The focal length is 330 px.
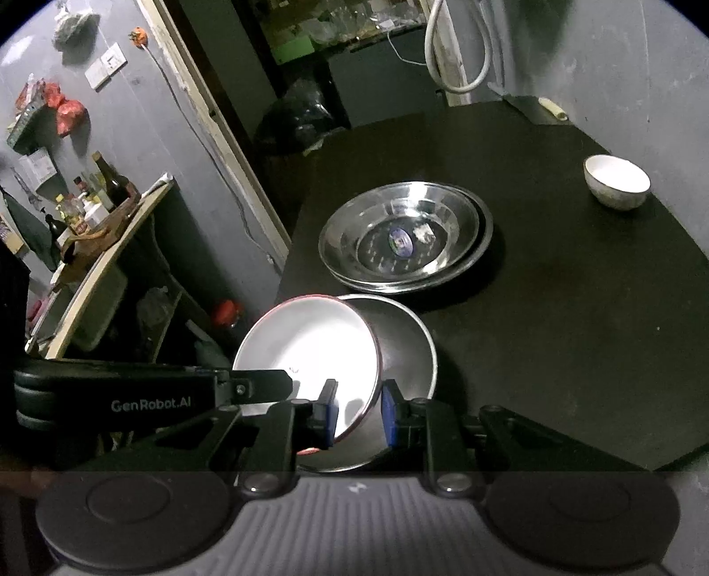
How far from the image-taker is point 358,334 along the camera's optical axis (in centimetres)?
17.1

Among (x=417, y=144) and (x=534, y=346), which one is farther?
(x=417, y=144)

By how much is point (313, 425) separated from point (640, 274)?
0.31 meters

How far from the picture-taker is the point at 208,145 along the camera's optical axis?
2.866ft

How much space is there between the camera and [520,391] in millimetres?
207

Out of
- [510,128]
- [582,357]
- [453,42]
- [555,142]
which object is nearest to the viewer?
[582,357]

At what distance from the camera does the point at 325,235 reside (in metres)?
0.34

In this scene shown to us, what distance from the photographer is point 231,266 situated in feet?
4.15

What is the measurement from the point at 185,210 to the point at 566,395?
4.050ft

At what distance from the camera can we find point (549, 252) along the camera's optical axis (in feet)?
0.90

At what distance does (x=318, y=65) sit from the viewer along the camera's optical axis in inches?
62.95

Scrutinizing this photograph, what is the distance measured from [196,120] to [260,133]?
3.301 feet

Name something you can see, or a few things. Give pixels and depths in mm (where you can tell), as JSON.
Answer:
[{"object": "white hose", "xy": [430, 53], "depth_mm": 589}, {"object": "small white bowl", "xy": [616, 182], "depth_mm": 271}, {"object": "grey plate", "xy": [403, 341]}, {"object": "black table", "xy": [554, 288], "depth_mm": 249}]

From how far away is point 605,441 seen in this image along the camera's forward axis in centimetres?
15.9

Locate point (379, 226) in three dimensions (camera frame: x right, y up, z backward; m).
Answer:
(0.020, 0.087, -0.354)

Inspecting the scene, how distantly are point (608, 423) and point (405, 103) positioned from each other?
1304mm

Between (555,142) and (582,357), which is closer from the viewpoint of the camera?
(582,357)

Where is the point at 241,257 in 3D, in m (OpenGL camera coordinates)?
(-0.474, 0.194, -1.236)
